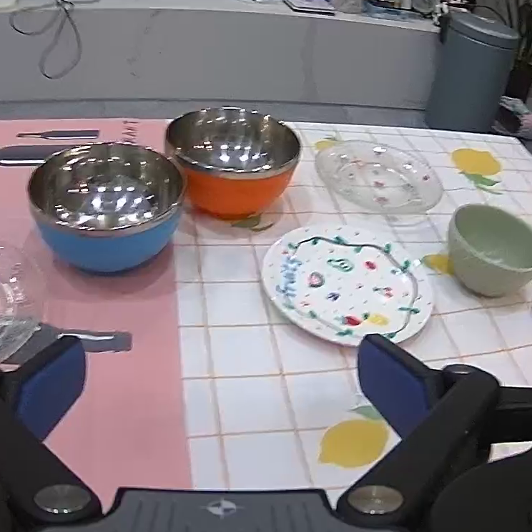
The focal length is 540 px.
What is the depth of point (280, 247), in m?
0.48
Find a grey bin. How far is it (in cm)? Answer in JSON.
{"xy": [469, 69], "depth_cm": 152.7}
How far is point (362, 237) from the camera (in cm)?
50.8
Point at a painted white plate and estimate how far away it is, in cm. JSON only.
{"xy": [349, 284], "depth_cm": 45.1}
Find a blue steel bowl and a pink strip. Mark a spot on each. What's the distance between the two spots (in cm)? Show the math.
Blue steel bowl: at (108, 208), depth ≈ 45.2 cm
Pink strip: at (111, 312), depth ≈ 40.7 cm
Difference across the image ≈ 8.2 cm
Depth difference = 45.2 − 40.7 = 4.5 cm
Straight-line distance = √(difference across the image² + depth difference²) = √(8.2² + 4.5²) = 9.4 cm
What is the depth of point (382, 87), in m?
1.75
